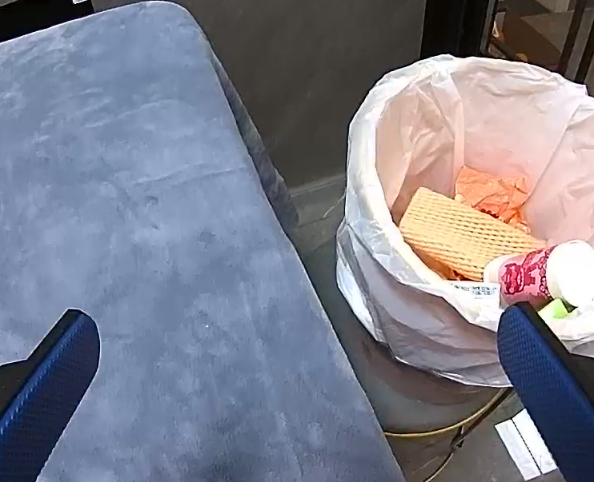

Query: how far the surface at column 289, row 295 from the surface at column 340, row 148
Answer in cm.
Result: Around 93 cm
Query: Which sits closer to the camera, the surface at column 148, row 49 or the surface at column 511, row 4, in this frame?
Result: The surface at column 148, row 49
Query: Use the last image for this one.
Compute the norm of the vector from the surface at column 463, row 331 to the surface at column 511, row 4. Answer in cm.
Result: Around 72 cm
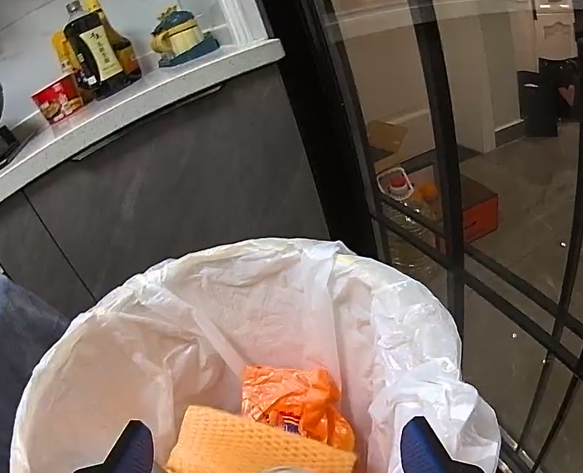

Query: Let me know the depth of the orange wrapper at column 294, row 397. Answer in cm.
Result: Around 31 cm
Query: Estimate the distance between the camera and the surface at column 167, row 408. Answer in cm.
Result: Around 30 cm
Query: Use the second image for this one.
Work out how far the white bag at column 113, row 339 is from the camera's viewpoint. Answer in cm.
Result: Around 27 cm
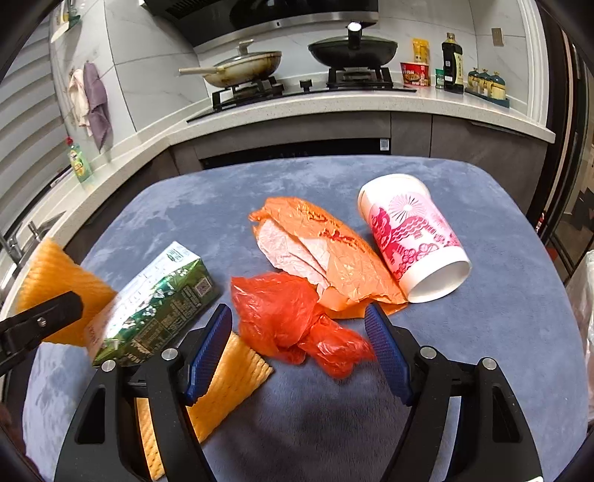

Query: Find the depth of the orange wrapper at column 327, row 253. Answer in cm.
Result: Around 14 cm
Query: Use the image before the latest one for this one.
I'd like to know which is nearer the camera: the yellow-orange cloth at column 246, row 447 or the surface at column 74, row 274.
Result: The yellow-orange cloth at column 246, row 447
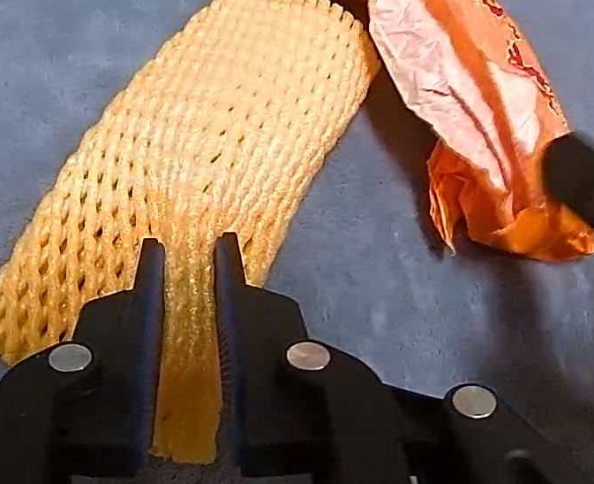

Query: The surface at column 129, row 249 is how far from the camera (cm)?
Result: Around 12 cm
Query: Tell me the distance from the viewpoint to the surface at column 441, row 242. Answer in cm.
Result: Around 17 cm
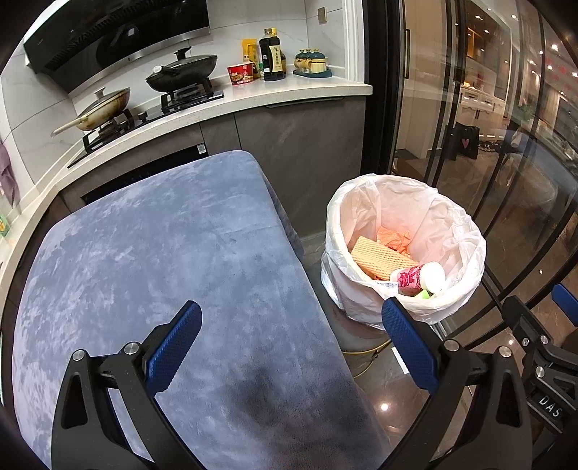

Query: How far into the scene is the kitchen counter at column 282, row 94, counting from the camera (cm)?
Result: Around 63 cm
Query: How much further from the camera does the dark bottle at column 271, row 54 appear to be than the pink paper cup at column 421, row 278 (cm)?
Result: Around 42 cm
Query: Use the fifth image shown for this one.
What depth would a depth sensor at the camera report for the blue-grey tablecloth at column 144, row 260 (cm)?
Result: Around 27 cm
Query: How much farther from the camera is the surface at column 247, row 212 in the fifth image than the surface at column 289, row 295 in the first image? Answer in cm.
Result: 6 cm
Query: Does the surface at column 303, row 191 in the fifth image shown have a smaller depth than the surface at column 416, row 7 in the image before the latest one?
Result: Nope
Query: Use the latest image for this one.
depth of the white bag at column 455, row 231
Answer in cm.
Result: Around 29 cm
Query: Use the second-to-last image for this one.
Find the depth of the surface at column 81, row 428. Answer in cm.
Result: Around 7 cm
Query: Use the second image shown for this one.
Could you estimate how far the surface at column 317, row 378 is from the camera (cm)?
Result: Around 31 cm
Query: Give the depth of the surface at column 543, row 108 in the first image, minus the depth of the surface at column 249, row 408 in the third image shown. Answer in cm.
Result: 27 cm
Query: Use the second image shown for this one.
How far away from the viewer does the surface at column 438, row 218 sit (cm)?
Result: Around 63 cm
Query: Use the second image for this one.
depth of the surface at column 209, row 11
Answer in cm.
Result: Around 89 cm
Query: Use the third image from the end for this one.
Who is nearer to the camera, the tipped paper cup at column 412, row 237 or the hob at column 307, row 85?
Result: The tipped paper cup
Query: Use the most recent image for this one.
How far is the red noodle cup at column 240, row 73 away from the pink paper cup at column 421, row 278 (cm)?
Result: Around 106 cm
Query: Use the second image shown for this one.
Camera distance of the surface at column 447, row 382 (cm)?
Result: Around 15 cm
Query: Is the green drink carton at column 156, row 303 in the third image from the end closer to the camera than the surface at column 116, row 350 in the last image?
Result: Yep
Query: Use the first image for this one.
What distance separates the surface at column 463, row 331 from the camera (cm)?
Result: Around 28 cm
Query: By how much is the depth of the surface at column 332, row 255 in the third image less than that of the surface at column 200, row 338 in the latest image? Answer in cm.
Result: 6 cm
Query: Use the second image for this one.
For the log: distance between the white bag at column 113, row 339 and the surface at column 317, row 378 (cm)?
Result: Around 16 cm
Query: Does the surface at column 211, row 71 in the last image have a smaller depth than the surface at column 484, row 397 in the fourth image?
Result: Nope
